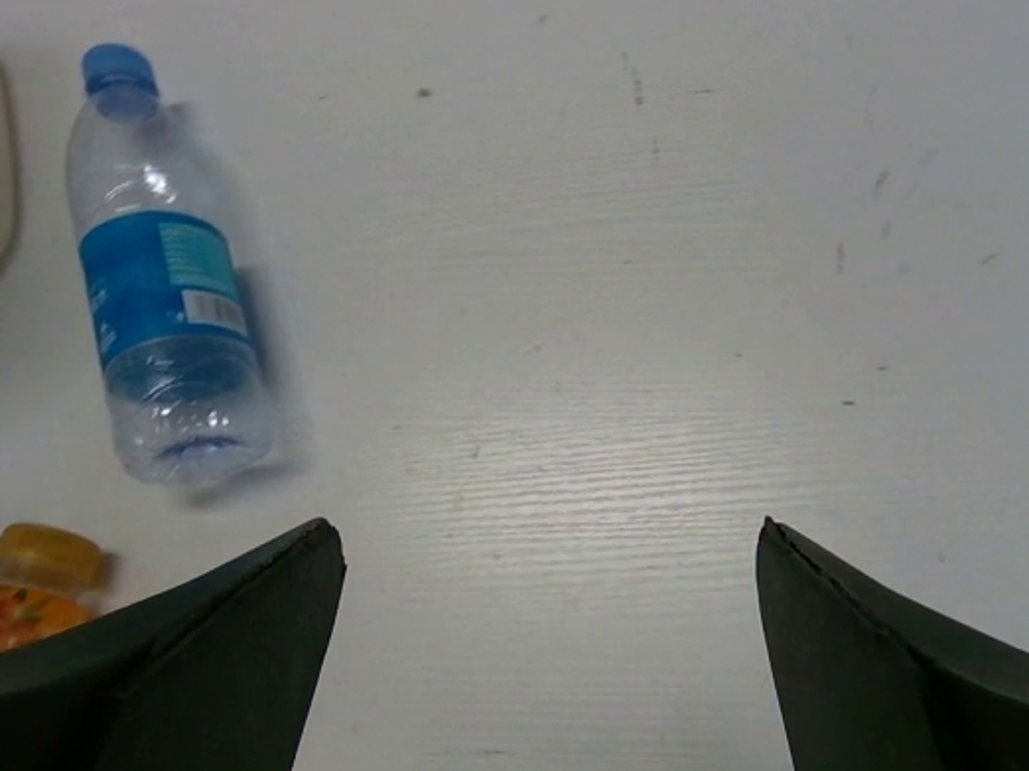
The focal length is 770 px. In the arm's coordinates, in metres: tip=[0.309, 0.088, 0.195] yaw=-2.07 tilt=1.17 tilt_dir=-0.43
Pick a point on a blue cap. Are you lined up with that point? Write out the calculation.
Blue cap: at (113, 64)
Where the gripper would land if lowered vertically: (631, 615)
Error right in the image ≈ -0.249 m
Error up in the image ≈ 0.263 m
Image right, in the arm's axes = (cos(yaw), sin(yaw)) = (cos(-2.07), sin(-2.07)) = (-0.479, -0.878)
Image up, in the arm's axes = (-sin(yaw), cos(yaw)) = (0.878, -0.479)
Move = error right × image right + error up × image up = -0.249 × (-0.479, -0.878) + 0.263 × (0.878, -0.479) = (0.350, 0.093) m
Target = tip + move = (0.309, 0.088) + (0.350, 0.093) = (0.659, 0.181) m
Distance to move = √(0.350² + 0.093²) = 0.362 m
Lined up (within 0.02 m)? 0.362 ≥ 0.02, so no
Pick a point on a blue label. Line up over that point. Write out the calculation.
Blue label: at (156, 267)
Where the gripper would land if lowered vertically: (631, 615)
Error right in the image ≈ -0.196 m
Error up in the image ≈ 0.140 m
Image right, in the arm's axes = (cos(yaw), sin(yaw)) = (cos(-2.07), sin(-2.07)) = (-0.479, -0.878)
Image up, in the arm's axes = (-sin(yaw), cos(yaw)) = (0.878, -0.479)
Move = error right × image right + error up × image up = -0.196 × (-0.479, -0.878) + 0.140 × (0.878, -0.479) = (0.217, 0.105) m
Target = tip + move = (0.309, 0.088) + (0.217, 0.105) = (0.526, 0.193) m
Distance to move = √(0.217² + 0.105²) = 0.241 m
Already lined up (within 0.02 m)? 0.241 ≥ 0.02, so no
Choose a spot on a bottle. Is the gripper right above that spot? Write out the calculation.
Bottle: at (188, 399)
Where the gripper would land if lowered vertically: (631, 615)
Error right in the image ≈ -0.179 m
Error up in the image ≈ 0.084 m
Image right, in the arm's axes = (cos(yaw), sin(yaw)) = (cos(-2.07), sin(-2.07)) = (-0.479, -0.878)
Image up, in the arm's axes = (-sin(yaw), cos(yaw)) = (0.878, -0.479)
Move = error right × image right + error up × image up = -0.179 × (-0.479, -0.878) + 0.084 × (0.878, -0.479) = (0.159, 0.117) m
Target = tip + move = (0.309, 0.088) + (0.159, 0.117) = (0.468, 0.205) m
Distance to move = √(0.159² + 0.117²) = 0.197 m
Lined up (within 0.02 m)? 0.197 ≥ 0.02, so no
